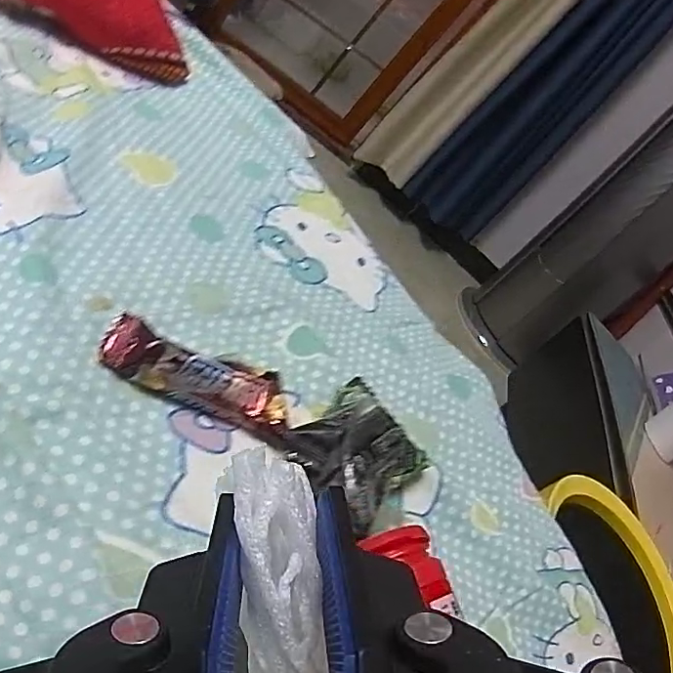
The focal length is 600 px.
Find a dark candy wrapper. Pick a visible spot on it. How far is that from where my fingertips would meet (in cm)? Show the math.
Where the fingertips would meet: pixel (272, 529), depth ≈ 13.1 cm
Dark candy wrapper: pixel (244, 397), depth ≈ 22.1 cm
Ahead = object depth − fingertip depth = 22.1 − 13.1 = 9.0 cm
Right of the fingertips ≈ -1.0 cm
Down from the fingertips ≈ -2.6 cm
Distance = √(ahead² + right² + down²) = √(9.0² + (-1.0)² + (-2.6)²) = 9.4 cm
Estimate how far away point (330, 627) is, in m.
0.092
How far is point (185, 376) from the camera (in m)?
0.209
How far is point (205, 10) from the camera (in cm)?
211.6
